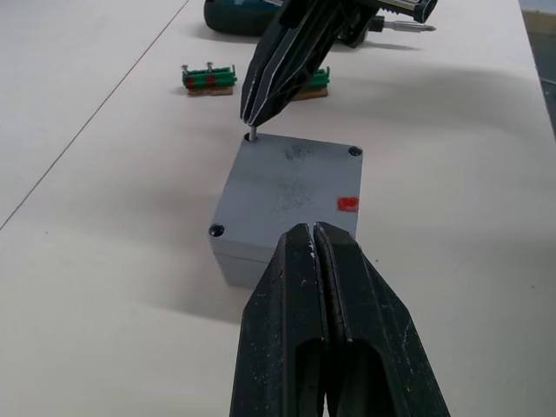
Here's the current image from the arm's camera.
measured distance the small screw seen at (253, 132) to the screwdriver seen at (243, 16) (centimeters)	21.8
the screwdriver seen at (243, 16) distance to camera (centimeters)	35.1
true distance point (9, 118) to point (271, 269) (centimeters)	35.5
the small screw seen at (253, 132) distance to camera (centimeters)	19.8
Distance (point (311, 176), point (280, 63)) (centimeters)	6.0
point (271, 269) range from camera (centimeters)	7.4
